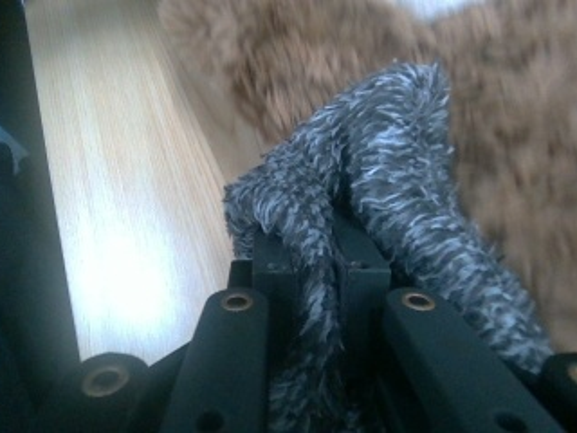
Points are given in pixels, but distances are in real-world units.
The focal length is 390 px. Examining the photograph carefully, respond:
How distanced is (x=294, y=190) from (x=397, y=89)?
0.051 m

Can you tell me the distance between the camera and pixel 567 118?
17.6cm

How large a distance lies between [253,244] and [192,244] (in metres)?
0.097

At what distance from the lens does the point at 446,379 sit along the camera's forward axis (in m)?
0.053

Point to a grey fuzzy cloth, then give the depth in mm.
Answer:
(377, 172), 99 mm

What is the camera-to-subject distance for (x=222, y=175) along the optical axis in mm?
189

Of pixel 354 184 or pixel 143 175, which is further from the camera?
pixel 143 175

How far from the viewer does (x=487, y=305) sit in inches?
3.15

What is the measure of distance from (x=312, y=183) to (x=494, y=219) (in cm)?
10.3

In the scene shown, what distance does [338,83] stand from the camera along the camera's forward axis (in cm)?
19.0

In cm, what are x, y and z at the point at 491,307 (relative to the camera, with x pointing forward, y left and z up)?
(8.0, -4.0, -1.8)

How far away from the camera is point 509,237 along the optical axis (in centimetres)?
16.3

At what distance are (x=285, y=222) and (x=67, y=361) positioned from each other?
0.140m

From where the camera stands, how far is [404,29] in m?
0.202

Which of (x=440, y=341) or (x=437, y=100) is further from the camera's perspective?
(x=437, y=100)

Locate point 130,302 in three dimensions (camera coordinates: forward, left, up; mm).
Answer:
(173, 71, -39)

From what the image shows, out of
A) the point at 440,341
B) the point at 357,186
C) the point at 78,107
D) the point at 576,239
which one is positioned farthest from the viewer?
the point at 78,107

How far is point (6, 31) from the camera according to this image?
0.280 metres
